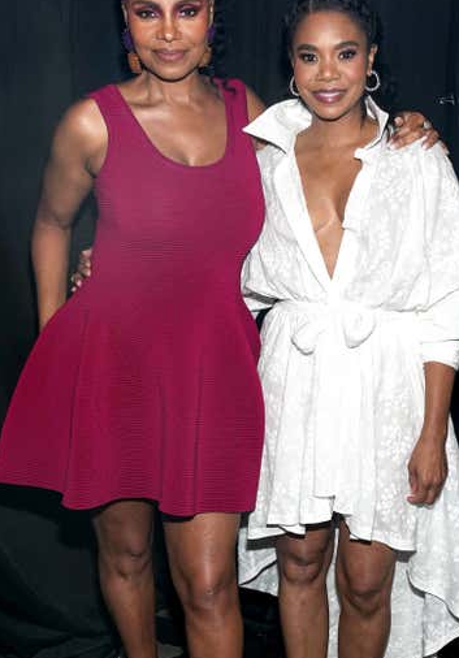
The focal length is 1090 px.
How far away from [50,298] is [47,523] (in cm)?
87

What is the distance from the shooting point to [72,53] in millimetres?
2558

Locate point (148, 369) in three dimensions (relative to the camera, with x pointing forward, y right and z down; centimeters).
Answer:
(202, -15, 8)

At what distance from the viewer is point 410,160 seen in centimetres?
201

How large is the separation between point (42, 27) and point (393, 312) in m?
1.08

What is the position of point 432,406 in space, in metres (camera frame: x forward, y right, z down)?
(2.04, 0.39, 0.15)

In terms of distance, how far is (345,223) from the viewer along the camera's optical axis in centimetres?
198

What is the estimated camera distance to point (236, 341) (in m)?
2.05

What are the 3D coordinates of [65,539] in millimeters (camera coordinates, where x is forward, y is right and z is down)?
(2871, -435, 558)

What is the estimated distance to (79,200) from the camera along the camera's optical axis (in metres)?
2.11

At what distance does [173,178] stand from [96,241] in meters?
0.20

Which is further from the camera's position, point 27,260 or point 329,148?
point 27,260

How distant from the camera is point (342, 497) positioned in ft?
6.73

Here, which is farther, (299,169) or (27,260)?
(27,260)

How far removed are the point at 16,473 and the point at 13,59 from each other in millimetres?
971

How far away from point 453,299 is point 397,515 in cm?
43

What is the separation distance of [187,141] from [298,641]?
105 centimetres

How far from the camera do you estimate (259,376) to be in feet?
6.97

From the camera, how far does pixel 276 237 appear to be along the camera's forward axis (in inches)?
81.3

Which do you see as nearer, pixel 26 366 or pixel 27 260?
pixel 26 366

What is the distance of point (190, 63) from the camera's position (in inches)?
79.0
